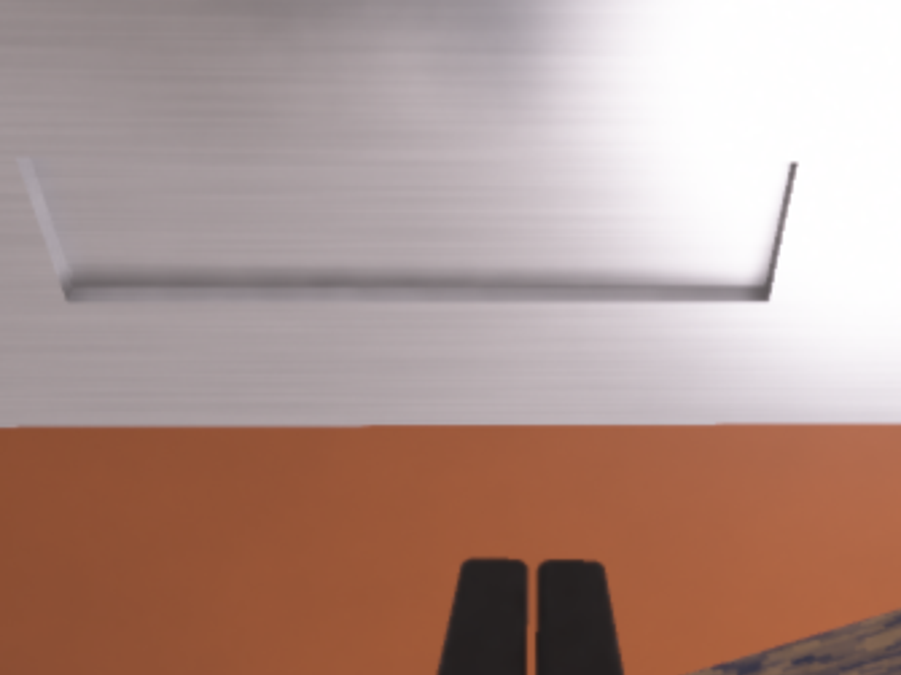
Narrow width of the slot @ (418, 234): 28 mm
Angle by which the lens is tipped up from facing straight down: 40 degrees
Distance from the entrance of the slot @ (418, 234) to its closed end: 5 mm
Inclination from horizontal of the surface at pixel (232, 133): 0 degrees
